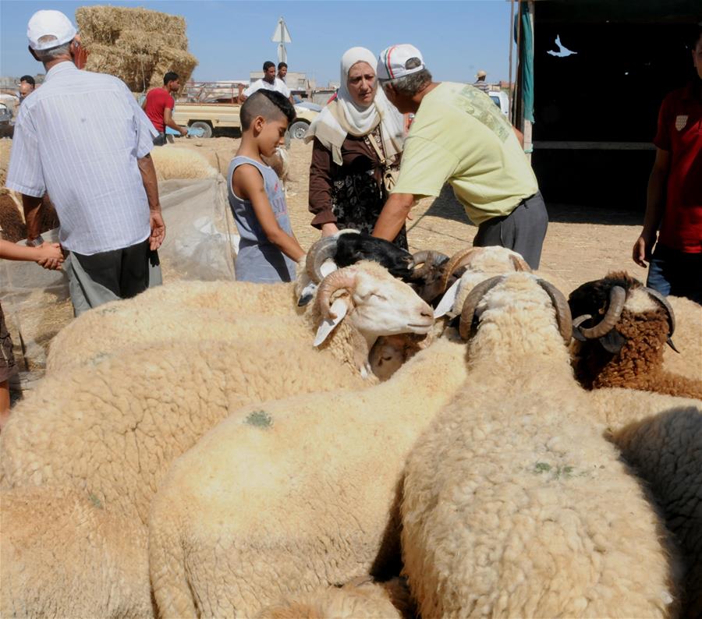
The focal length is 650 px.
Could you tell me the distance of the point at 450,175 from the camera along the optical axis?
11.2ft

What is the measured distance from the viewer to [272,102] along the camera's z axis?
387 cm

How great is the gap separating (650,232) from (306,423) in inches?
111

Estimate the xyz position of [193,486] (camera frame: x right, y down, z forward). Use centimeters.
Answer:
(-48, 55, 200)

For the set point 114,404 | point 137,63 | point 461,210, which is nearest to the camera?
point 114,404

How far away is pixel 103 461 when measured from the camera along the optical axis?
7.45 ft

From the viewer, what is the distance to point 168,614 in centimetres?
206

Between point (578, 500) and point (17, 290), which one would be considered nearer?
point (578, 500)

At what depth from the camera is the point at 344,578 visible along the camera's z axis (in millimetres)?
2102

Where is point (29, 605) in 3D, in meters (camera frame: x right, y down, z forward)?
(-0.94, 0.86, 1.88)

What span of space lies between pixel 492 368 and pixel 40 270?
4.16m

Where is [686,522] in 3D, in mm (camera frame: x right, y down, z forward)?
(976, 620, 1880)

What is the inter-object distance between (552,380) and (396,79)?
1793 mm

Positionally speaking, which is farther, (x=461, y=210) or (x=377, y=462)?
(x=461, y=210)

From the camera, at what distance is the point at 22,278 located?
17.0 ft

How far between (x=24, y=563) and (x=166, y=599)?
1.45 feet

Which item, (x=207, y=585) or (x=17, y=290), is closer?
(x=207, y=585)

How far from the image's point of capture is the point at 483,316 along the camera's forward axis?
2684mm

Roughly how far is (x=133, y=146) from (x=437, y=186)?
1.84m

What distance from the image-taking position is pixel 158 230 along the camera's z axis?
13.8 feet

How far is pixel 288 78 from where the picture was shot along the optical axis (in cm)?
4575

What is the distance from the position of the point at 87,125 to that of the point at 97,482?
2.18 metres

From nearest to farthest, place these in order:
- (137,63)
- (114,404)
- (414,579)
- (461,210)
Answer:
(414,579)
(114,404)
(461,210)
(137,63)
